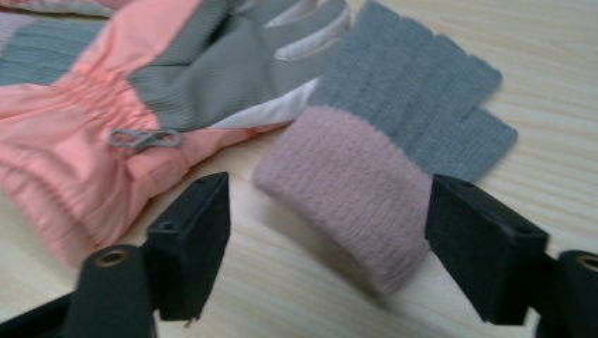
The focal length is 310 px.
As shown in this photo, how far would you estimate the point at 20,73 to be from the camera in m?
0.191

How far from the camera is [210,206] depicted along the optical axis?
8.0 centimetres

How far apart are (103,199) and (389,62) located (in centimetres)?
15.6

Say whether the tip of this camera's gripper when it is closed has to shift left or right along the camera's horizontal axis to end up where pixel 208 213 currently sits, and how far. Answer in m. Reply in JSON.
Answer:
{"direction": "left", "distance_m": 0.032}

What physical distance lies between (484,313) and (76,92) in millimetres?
174

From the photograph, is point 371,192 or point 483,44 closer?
point 371,192

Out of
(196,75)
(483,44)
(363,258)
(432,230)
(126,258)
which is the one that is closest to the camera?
(126,258)

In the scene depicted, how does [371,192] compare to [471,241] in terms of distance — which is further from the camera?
[371,192]

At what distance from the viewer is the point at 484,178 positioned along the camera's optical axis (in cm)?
15.4

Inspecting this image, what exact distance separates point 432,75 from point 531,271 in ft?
0.442

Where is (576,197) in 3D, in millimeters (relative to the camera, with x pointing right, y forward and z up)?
(133, 146, -14)

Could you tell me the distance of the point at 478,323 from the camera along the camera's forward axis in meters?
0.122

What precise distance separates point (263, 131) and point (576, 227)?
155 mm

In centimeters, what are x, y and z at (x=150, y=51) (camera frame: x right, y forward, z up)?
(-7.3, 15.0, 5.8)

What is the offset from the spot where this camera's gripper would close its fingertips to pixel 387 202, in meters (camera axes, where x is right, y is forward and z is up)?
(0.029, 0.019, -0.008)

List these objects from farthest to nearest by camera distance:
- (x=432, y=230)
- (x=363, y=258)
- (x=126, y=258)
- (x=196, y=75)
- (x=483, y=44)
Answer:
(x=483, y=44), (x=196, y=75), (x=363, y=258), (x=432, y=230), (x=126, y=258)

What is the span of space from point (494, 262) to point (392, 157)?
0.081 m

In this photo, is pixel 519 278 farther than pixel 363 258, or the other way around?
pixel 363 258

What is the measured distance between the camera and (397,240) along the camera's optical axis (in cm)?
12.5

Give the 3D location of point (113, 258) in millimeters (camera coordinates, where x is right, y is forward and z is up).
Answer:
(-39, 64, -19)

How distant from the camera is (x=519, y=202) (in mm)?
147

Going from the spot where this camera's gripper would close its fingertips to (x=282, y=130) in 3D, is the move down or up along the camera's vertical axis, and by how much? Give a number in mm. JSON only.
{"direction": "up", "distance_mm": 29}

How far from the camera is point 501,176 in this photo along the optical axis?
0.507 feet

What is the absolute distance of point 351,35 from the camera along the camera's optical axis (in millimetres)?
181

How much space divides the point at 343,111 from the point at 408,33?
7.3 cm

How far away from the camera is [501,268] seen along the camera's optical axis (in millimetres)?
66

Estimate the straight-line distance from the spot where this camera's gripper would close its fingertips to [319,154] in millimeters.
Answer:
32
